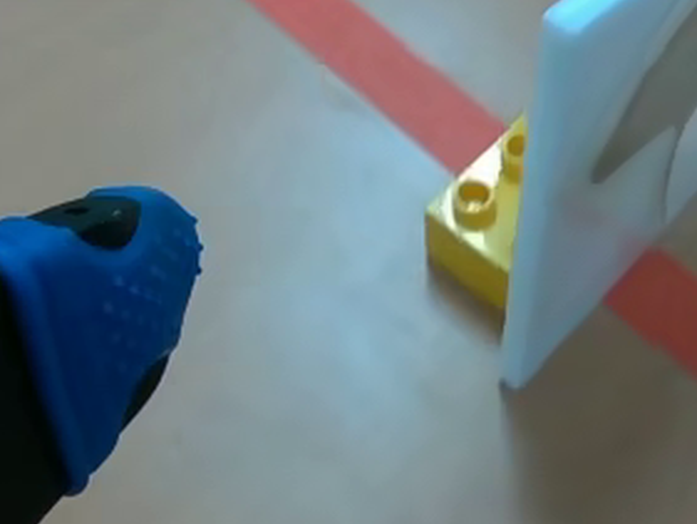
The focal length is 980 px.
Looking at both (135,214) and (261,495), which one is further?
(261,495)

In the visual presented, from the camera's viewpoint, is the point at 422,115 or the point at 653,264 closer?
the point at 653,264

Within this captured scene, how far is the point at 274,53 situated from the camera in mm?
248

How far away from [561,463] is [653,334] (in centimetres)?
3.5

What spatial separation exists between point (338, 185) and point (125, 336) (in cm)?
13.0

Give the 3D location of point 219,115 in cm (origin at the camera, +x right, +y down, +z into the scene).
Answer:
(-3.0, -3.5, 24.0)

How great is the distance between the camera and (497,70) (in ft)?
0.792

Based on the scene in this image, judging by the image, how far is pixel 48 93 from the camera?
0.247 m

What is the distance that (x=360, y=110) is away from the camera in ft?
0.781

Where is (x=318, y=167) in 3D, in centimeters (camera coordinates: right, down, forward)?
(-0.6, -2.2, 23.2)

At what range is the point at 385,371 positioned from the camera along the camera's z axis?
0.206m

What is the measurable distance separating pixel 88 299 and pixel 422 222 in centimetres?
13.3

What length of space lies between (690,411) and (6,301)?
5.81 inches

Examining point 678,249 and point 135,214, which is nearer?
point 135,214

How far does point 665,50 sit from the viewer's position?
0.472 ft

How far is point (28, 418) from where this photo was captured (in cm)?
9.5

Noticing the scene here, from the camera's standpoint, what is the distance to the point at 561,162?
0.141 meters

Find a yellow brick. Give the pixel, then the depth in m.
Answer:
[487, 212], 0.197 m
